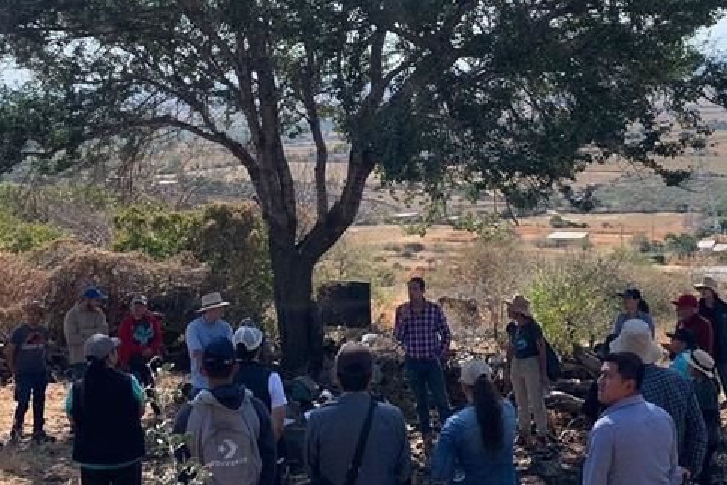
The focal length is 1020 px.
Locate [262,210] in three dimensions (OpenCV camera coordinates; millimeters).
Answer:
(-1295, -416, 13193)

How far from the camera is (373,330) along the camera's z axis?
51.1 ft

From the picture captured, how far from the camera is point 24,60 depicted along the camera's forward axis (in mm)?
11803

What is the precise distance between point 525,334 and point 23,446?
16.9 feet

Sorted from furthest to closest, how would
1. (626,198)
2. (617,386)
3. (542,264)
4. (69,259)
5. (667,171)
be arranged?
(626,198)
(542,264)
(69,259)
(667,171)
(617,386)

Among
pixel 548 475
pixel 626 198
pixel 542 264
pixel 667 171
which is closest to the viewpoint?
pixel 548 475

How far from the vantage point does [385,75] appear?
11.2 meters

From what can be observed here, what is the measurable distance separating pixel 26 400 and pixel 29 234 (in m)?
7.20

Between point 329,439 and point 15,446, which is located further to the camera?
point 15,446

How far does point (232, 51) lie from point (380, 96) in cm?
199

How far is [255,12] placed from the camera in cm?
1074

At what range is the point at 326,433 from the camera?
17.5ft

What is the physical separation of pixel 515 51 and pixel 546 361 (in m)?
3.19

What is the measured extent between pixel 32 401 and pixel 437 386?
4.68 metres

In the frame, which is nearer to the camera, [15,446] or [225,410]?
[225,410]

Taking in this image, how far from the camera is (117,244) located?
16.6 metres

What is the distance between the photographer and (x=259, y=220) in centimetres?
1660

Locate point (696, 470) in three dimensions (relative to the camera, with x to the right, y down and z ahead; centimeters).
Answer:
(203, 139, 617)

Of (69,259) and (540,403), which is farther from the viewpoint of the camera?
(69,259)

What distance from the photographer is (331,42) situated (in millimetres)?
10334

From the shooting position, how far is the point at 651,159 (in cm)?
1135

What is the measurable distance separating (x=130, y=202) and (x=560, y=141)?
276 inches

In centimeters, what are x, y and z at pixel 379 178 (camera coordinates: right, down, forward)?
(18, -71, 1128)
